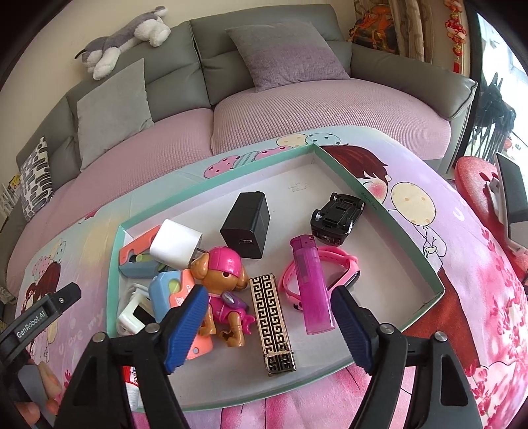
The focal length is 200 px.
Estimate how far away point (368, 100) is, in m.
0.443
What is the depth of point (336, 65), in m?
0.590
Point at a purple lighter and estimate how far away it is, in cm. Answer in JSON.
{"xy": [317, 316], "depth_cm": 12.3}
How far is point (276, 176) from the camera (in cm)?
26.0
